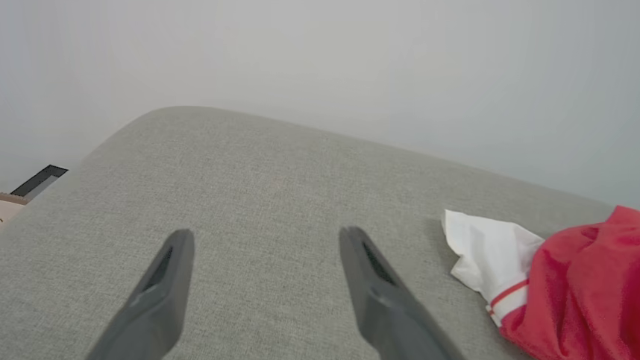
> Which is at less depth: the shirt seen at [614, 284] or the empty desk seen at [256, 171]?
That would be the shirt.
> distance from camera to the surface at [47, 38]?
I'd estimate 22.3 inches.
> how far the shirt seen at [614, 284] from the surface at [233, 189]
Close to 11.0 inches.
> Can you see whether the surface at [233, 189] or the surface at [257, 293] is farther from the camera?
The farther one is the surface at [233, 189].
